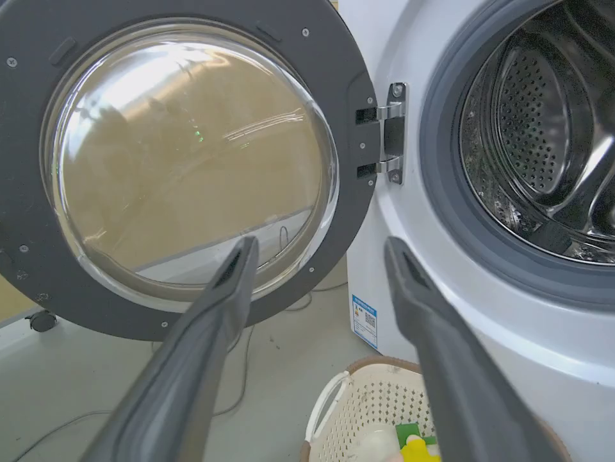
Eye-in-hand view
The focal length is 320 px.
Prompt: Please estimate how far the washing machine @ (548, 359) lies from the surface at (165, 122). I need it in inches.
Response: 20.0 inches

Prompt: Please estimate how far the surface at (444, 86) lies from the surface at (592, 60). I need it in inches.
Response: 15.0 inches

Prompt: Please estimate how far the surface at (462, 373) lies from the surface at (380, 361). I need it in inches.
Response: 18.7 inches

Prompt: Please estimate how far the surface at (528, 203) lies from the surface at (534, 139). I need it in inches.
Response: 5.3 inches

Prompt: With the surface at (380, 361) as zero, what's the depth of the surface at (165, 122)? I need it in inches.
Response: -7.5 inches

